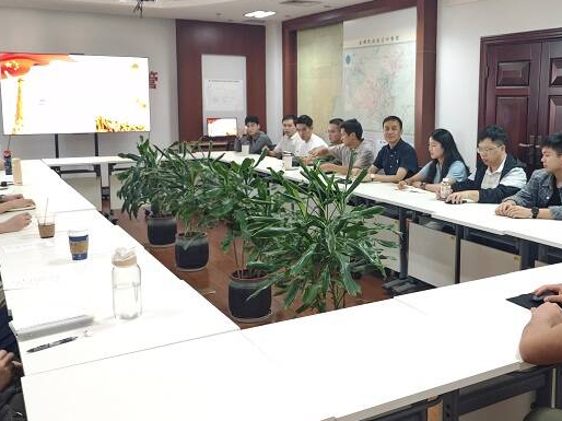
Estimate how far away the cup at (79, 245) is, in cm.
264.4
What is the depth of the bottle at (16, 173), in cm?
514.1
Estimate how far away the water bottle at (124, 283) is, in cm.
195.4
